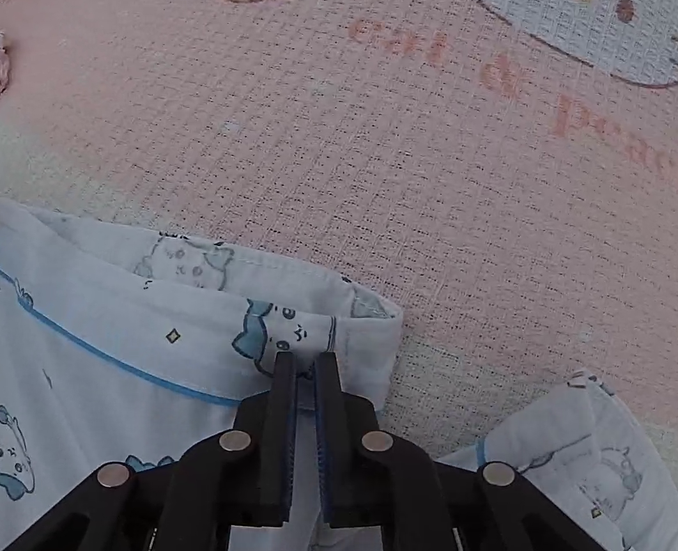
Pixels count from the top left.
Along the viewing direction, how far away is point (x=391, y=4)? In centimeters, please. 16.4
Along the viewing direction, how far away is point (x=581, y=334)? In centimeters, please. 13.1
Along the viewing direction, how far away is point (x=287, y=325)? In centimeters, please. 11.8
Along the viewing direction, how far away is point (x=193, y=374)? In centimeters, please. 11.9
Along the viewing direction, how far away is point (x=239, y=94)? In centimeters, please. 15.9
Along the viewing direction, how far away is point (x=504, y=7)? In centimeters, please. 15.7
